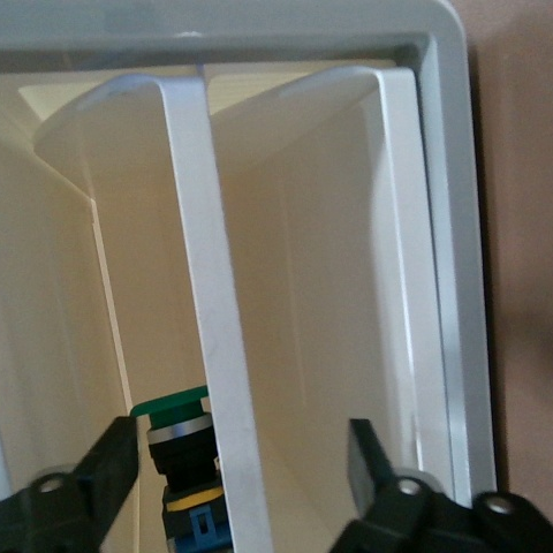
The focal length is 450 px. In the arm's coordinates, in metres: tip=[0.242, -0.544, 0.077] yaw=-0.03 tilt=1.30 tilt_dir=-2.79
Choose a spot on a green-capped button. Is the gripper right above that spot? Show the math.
Green-capped button: pixel (171, 430)
Spot straight below the gripper: (383, 415)
Offset right in the picture ≈ -0.026 m
Offset up in the picture ≈ -0.008 m
Picture right, in the arm's axes = (cos(yaw), sin(yaw)) = (cos(-0.03), sin(-0.03)) = (1.000, -0.030)
Picture up, in the arm's axes = (-sin(yaw), cos(yaw)) = (0.030, 1.000)
Move = offset right · picture right + offset up · picture up = -0.026 · (1.000, -0.030) + (-0.008) · (0.030, 1.000) = (-0.026, -0.007) m
Target = tip + move = (0.242, -0.544) + (-0.026, -0.007) = (0.216, -0.551) m
Distance to move = √((-0.026)² + (-0.007)²) = 0.027 m
Lined up (within 0.02 m)? 0.027 ≥ 0.02, so no
